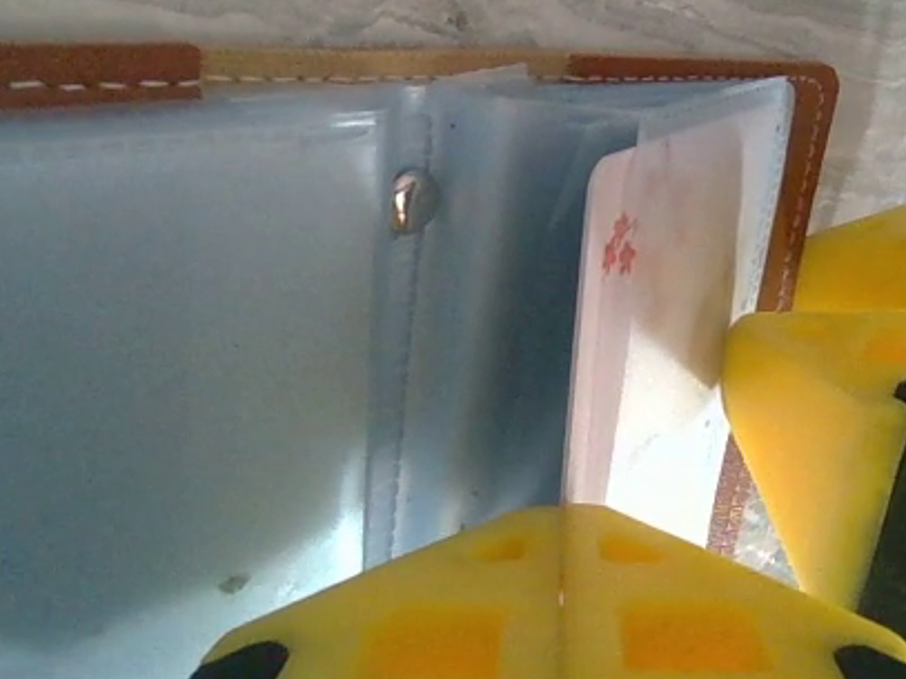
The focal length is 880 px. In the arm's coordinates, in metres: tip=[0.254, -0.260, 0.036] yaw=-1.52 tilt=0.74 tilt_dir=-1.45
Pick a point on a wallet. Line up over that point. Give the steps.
Wallet: pixel (203, 328)
Spot straight below the gripper: (456, 473)
Error right in the picture ~ -0.025 m
Error up in the picture ~ 0.030 m
Picture right, in the arm's axes = (cos(yaw), sin(yaw)) = (cos(-1.52), sin(-1.52)) = (0.051, -0.999)
Picture up, in the arm's axes = (-sin(yaw), cos(yaw)) = (0.999, 0.051)
Move = error right * picture right + error up * picture up = -0.025 * (0.051, -0.999) + 0.030 * (0.999, 0.051) = (0.029, 0.027) m
New position = tip + move = (0.254, -0.260) + (0.029, 0.027) = (0.283, -0.233) m
Distance to move = sqrt(0.029**2 + 0.027**2) = 0.040 m
Lined up to begin with (within 0.02 m)? 0.040 >= 0.02, so no
